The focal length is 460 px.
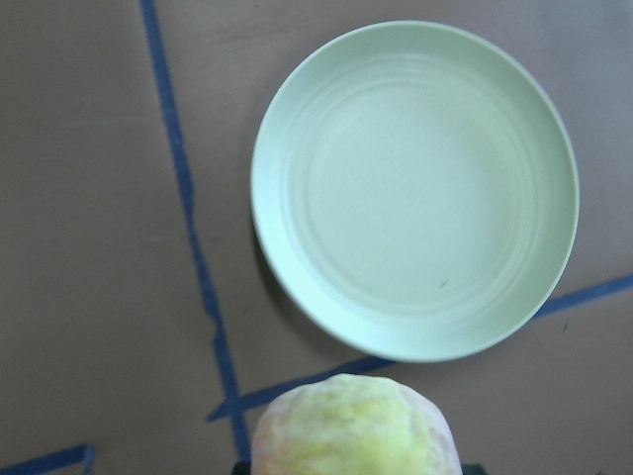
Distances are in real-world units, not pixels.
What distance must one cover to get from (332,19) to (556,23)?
0.610 feet

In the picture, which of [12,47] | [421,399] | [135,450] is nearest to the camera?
[421,399]

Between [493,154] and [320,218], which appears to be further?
[493,154]

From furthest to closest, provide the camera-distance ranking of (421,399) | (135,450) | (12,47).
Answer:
(12,47)
(135,450)
(421,399)

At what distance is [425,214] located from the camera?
33.1cm

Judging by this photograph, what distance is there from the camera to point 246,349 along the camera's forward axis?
307 mm

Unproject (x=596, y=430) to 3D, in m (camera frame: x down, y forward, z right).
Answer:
(0.143, 0.333, 0.204)

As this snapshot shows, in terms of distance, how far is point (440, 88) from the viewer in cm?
34.3

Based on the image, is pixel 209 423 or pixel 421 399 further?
pixel 209 423

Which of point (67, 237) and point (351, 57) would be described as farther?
point (351, 57)

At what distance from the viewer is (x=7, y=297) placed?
292 millimetres

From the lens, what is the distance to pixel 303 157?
32.0 centimetres

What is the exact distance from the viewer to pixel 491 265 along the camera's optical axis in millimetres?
329

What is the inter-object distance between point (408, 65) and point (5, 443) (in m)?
0.368

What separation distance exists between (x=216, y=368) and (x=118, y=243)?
0.346 feet

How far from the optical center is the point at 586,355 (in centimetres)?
34.0

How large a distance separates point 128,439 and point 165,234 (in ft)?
0.438

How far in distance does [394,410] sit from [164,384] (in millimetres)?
200

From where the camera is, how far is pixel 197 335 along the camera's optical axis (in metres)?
0.304

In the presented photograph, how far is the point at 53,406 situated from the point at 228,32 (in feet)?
0.917

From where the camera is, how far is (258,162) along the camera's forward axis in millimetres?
297

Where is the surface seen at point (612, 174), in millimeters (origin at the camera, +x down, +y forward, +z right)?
(-49, 362, 234)

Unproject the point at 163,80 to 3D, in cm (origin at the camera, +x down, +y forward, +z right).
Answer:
(-11.0, 32.3, -10.9)
